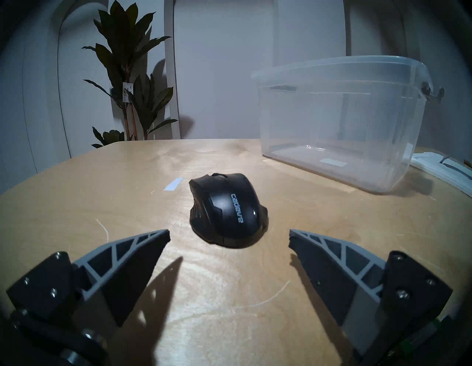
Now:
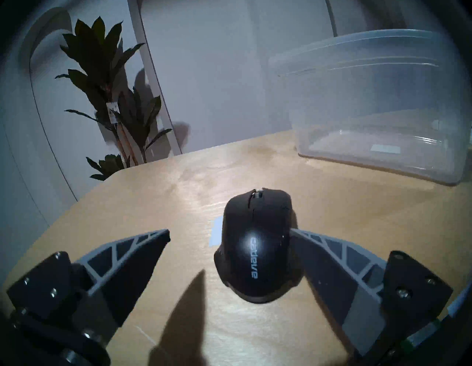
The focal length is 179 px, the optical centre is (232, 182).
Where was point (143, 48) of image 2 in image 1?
[168, 41]
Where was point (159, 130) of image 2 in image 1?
[165, 118]
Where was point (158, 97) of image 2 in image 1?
[171, 88]
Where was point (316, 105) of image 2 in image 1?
[276, 115]
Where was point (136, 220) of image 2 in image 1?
[120, 172]
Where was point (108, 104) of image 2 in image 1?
[124, 83]
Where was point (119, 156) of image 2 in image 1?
[122, 134]
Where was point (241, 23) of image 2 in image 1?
[263, 38]
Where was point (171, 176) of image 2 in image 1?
[158, 151]
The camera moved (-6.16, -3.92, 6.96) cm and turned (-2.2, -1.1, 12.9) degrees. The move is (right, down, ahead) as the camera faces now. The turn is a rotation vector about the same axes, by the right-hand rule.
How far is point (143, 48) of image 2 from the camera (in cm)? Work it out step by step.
Same point in image 1: (168, 41)
Lens distortion: too large to triangulate
Depth ~ 109.5 cm
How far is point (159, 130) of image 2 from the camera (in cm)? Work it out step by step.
Same point in image 1: (165, 118)
Lens distortion: small
Corrected for the turn = (165, 118) rotated by (2.2, 1.1, -12.9) degrees = (155, 127)
Disparity in x = 155 - 159 = -4 px, too small to triangulate
Depth ~ 126.2 cm
